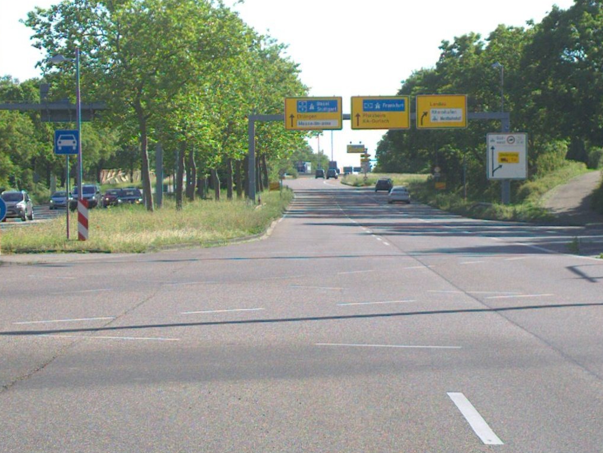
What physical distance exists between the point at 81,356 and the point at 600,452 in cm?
749

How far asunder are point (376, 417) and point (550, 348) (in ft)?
20.4

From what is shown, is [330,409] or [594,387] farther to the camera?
[594,387]

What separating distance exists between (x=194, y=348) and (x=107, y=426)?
20.7ft

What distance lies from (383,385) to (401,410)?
179 centimetres

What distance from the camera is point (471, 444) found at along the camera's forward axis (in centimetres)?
1255

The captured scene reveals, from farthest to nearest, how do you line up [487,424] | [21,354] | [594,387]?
[21,354], [594,387], [487,424]

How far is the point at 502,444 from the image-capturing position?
12624 mm

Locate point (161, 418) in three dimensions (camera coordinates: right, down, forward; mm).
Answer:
(-955, 1294, 13878)

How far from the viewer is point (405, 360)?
18521 mm

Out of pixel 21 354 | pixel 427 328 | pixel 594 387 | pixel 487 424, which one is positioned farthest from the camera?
pixel 427 328

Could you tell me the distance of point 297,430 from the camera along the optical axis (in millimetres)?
13286

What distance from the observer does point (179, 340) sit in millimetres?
20579

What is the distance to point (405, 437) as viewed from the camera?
13.1m

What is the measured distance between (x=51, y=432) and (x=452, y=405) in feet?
10.9

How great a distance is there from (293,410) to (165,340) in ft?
20.6

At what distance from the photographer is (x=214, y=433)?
13168 millimetres

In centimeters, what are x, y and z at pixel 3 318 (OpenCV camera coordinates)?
(-357, 109, 2442)

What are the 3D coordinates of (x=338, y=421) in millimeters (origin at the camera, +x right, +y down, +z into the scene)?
(250, 1313, 13824)

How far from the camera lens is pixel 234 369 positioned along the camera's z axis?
17.6 metres

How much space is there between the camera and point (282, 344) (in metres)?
20.3

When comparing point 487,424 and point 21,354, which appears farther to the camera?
point 21,354
